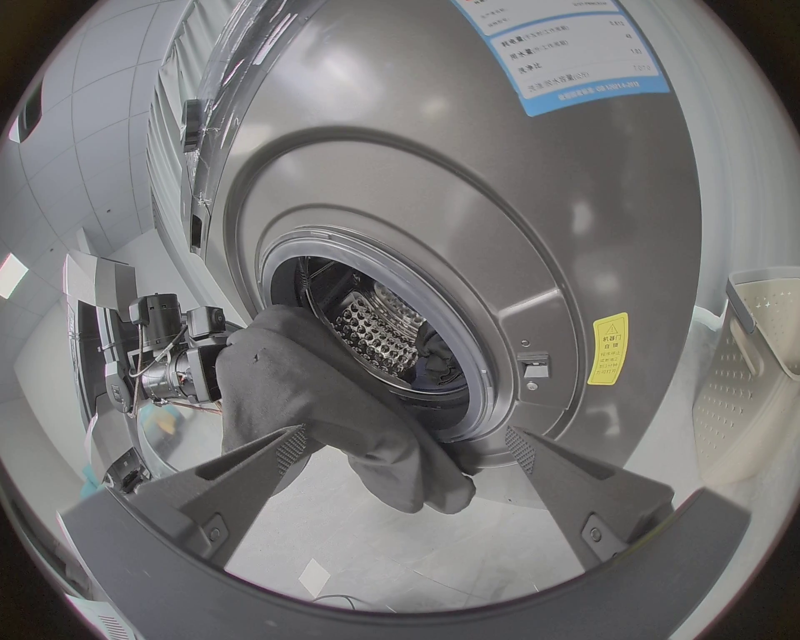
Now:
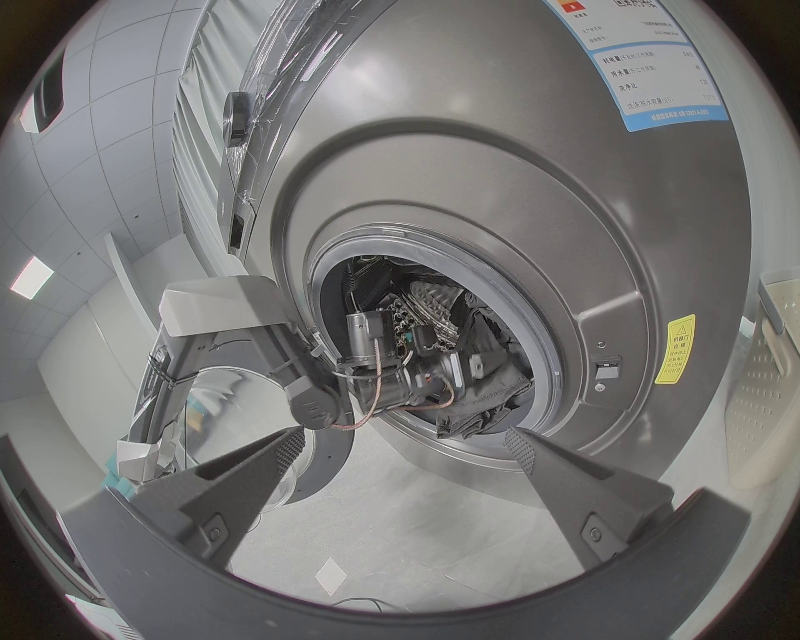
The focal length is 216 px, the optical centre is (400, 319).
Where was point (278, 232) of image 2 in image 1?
[230, 233]
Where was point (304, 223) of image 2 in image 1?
[252, 225]
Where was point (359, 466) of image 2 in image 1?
[328, 465]
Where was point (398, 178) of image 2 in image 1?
[322, 182]
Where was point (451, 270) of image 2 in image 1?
[372, 270]
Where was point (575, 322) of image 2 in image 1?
[496, 320]
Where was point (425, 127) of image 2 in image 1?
[338, 134]
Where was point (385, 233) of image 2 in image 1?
[313, 235]
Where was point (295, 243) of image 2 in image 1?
[247, 243]
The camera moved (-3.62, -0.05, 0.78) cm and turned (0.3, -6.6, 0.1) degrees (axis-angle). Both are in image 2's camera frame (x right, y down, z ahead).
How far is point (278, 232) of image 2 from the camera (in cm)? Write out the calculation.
In image 1: (230, 233)
Lens distortion: too large to triangulate
Estimated depth ≈ 23.1 cm
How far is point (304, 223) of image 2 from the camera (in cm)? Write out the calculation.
In image 1: (252, 225)
Lens distortion: too large to triangulate
Estimated depth ≈ 20.2 cm
